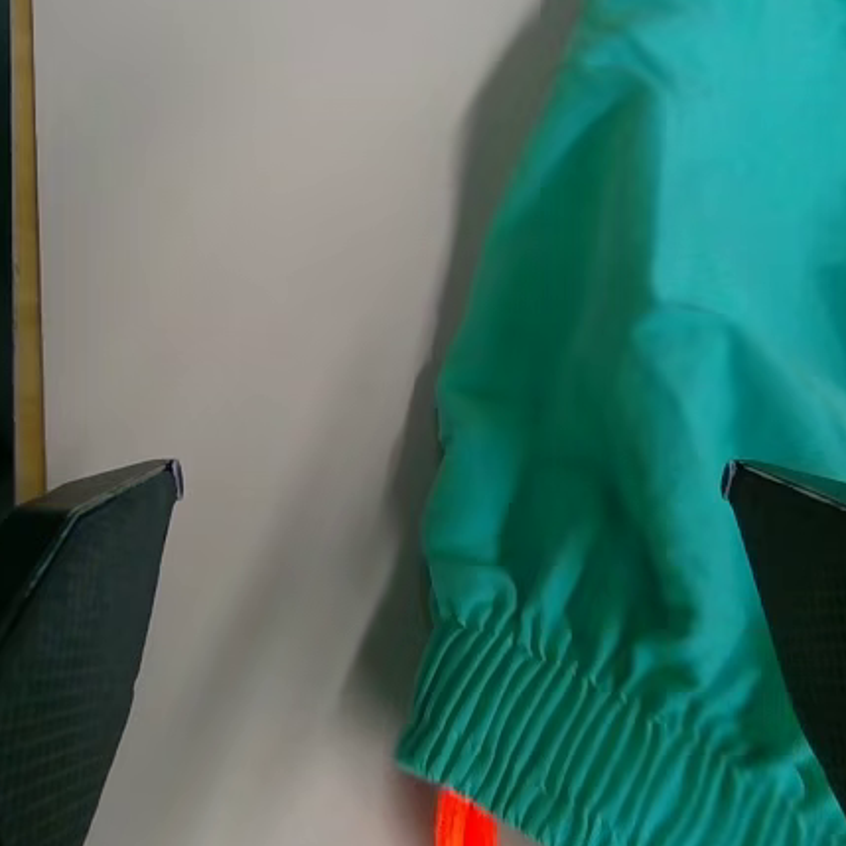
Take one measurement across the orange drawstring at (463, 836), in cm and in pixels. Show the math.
Actual size ≈ 1.0 cm
Edge pixels: (434, 836), (497, 836)
Size in the image = 497 − 434 = 63 px
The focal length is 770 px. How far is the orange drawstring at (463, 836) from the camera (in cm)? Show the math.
Distance from the camera = focal length × actual size / size in the image = 770 × 1.0 / 63 = 12.2 cm
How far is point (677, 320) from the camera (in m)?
0.142
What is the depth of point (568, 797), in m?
0.112
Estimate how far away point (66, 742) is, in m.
0.069
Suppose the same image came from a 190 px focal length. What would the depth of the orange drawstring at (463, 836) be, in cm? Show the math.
Distance from the camera = focal length × actual size / size in the image = 190 × 1.0 / 63 = 3.0 cm
